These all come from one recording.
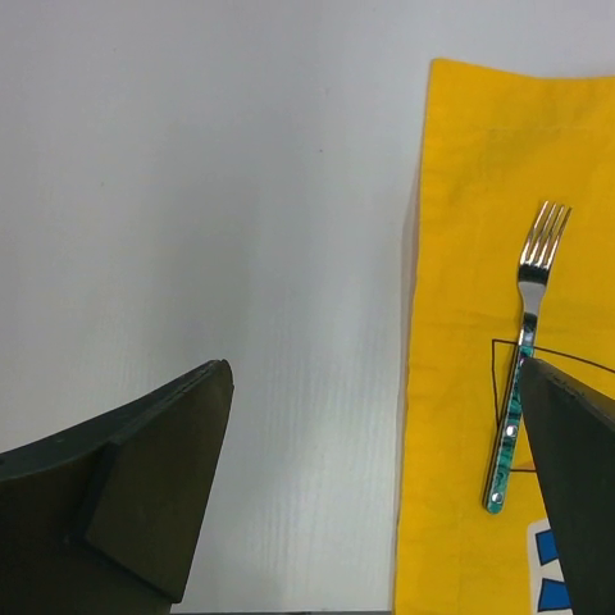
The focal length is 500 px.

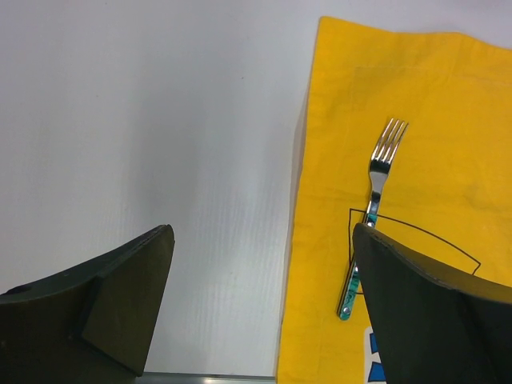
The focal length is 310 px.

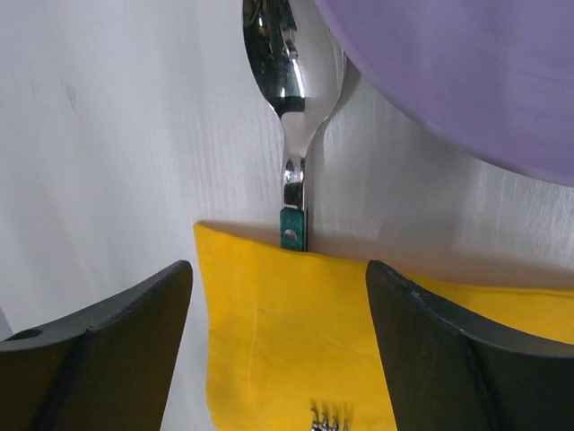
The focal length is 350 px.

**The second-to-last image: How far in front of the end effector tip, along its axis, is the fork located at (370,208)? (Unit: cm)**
Something like 11.7 centimetres.

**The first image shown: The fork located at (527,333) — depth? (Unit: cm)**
Its depth is about 34.6 centimetres.

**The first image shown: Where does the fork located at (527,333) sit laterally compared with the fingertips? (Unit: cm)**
That's 10.6 centimetres right.

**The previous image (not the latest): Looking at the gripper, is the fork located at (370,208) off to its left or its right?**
Easy: right.

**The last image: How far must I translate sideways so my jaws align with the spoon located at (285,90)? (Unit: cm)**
Just about 0.3 centimetres right.

